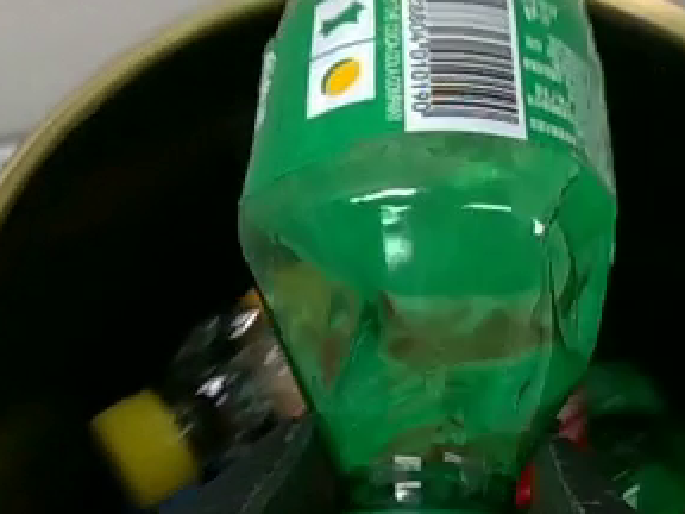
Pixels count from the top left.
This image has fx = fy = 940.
depth of the yellow cap at (143, 441)
1) 0.126 meters
2) 0.189 meters
3) 0.282 meters
3)
How far off is the green bottle at (429, 220) from whoever took this picture?
1) 0.123 meters
2) 0.236 meters
1)
What's the distance from my viewpoint to the surface at (476, 339)?
1) 0.069 meters
2) 0.124 meters
3) 0.396 meters
4) 0.221 meters
2)
the depth at the surface at (612, 24)?
1) 0.182 meters
2) 0.526 meters
3) 0.369 meters
4) 0.259 meters
4)
I want to know how far the surface at (460, 82) is from the camera.
1) 0.129 meters
2) 0.373 meters
3) 0.220 meters
4) 0.635 meters
1)
Out of the surface at (317, 324) and the surface at (146, 436), which is closer in?
1) the surface at (317, 324)
2) the surface at (146, 436)
1)
